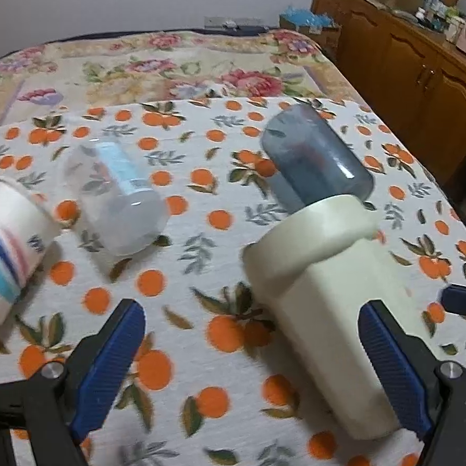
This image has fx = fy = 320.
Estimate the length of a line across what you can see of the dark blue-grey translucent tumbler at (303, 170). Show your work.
Real size ≈ 8.1 cm
Edges: (275, 195), (342, 139)
Size in pixels = √((342 − 275)² + (195 − 139)²) = 87 px
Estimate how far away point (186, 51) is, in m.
1.061
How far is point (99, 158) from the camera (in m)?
0.210
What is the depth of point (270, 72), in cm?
105.6
